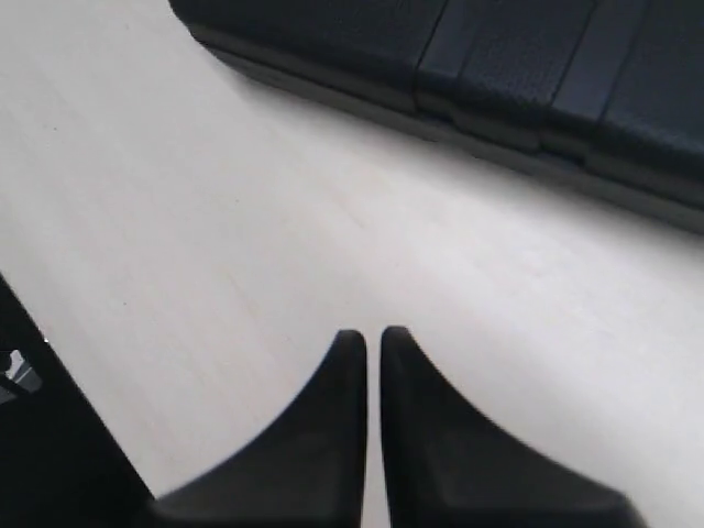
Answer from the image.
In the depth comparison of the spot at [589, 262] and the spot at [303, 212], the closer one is the spot at [589, 262].
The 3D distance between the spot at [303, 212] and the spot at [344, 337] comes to 4.9 inches.
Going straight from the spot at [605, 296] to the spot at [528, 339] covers 1.2 inches.
